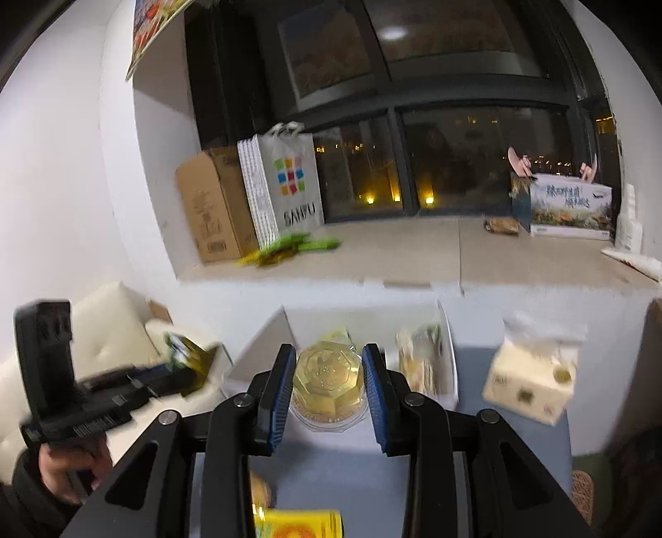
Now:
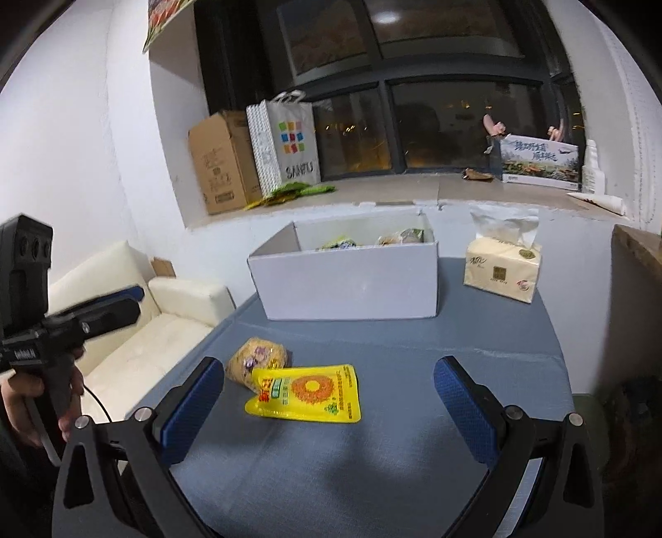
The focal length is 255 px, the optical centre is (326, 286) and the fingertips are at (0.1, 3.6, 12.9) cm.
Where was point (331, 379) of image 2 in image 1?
[314, 531]
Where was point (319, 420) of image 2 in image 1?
out of view
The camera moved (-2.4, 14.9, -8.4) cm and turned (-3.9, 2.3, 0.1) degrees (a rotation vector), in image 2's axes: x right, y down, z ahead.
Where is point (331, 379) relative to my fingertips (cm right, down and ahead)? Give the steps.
Match in image 1: (314, 531)
Lens distortion: too large to triangulate
Depth ~ 28.3 cm
Right of the camera ~ 0.6 cm
Down from the camera ~ 10.8 cm
Offset = (right, down, depth) - fingertips = (0.6, 10.8, 28.3) - (0.1, 3.6, 12.9) = (0.5, 7.2, 15.4) cm
If I closed now, would that point be between the fingertips? no
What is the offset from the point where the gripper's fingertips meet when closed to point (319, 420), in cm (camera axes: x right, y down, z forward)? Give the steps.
Match in image 1: out of view, so can't triangulate
Depth ~ 24.1 cm
Right of the camera ~ -0.7 cm
Down from the camera ~ 14.1 cm
Offset = (right, down, depth) - fingertips = (-0.7, 14.1, 24.1) - (0.1, 3.6, 12.9) = (-0.8, 10.5, 11.2) cm
If I closed now, would that point be between the fingertips? no
